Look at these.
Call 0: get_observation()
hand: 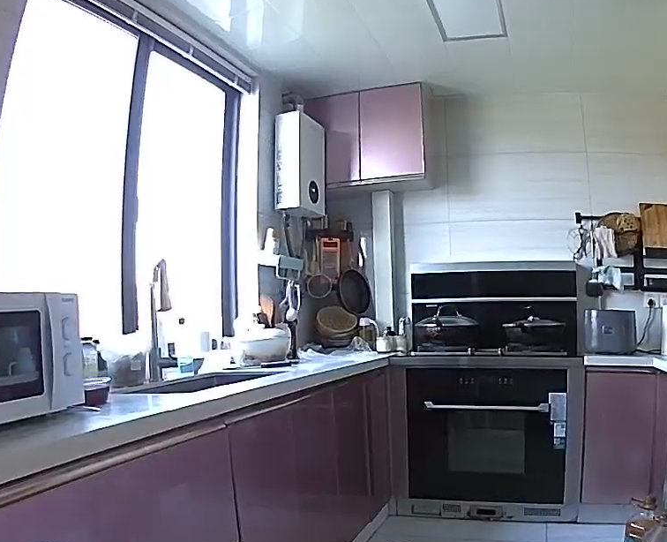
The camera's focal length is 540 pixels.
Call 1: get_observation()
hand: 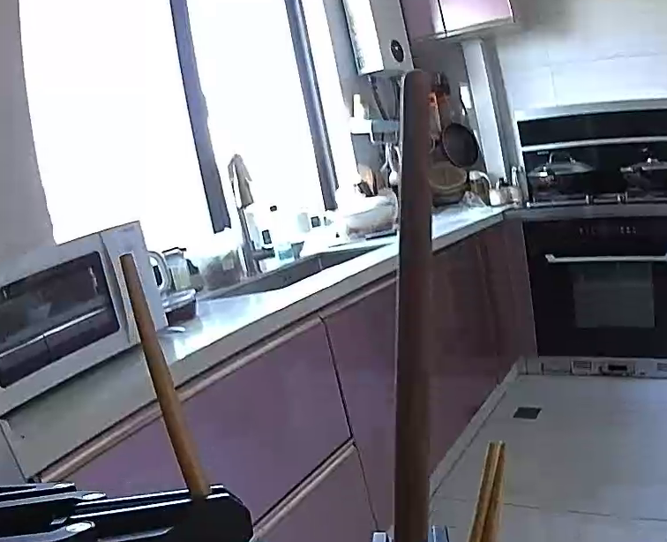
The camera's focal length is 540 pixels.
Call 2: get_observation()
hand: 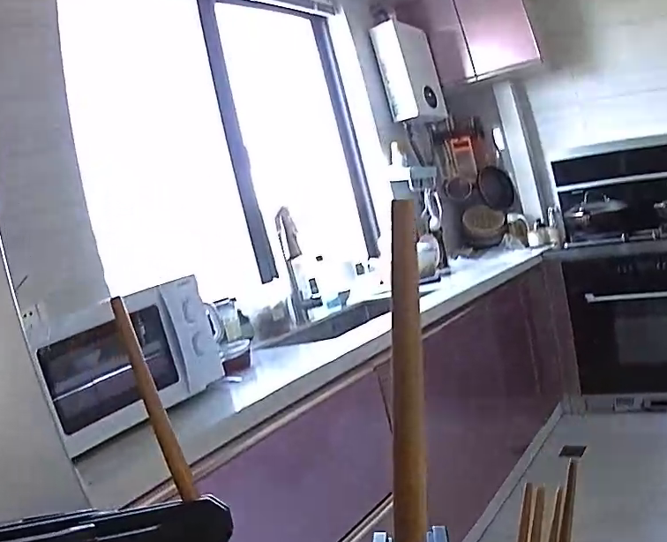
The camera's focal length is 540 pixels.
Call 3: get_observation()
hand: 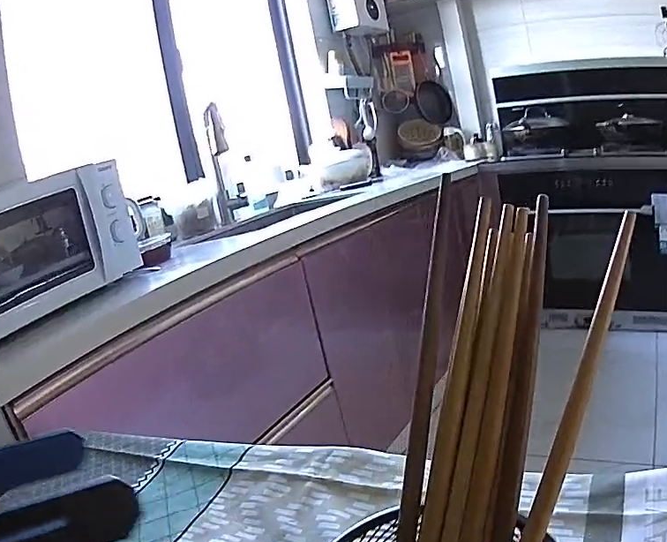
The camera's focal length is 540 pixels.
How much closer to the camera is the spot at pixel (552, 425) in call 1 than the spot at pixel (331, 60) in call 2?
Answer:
0.64 m.
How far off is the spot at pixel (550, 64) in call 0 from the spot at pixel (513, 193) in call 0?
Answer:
~0.78 m.
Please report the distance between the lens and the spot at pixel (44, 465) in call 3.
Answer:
~0.19 m.
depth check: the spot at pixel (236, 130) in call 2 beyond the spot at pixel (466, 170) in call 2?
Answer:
Nope.
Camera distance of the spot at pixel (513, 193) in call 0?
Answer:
~2.94 m.
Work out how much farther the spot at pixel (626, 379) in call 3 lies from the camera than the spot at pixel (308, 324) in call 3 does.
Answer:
~0.53 m.
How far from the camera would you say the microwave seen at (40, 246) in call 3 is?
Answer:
~0.90 m.
